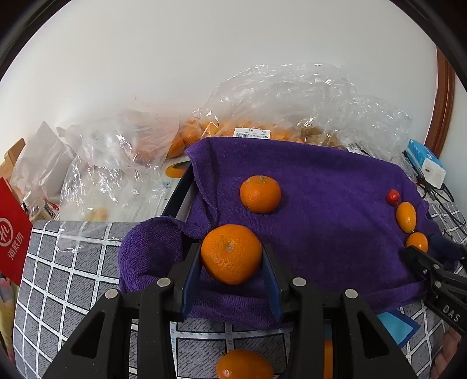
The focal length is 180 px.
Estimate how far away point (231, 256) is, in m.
0.101
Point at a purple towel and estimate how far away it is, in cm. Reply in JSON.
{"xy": [321, 210], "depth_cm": 17.9}
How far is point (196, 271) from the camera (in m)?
0.097
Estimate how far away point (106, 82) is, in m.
0.266
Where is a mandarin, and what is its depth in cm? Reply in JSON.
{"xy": [231, 253], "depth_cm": 10.1}
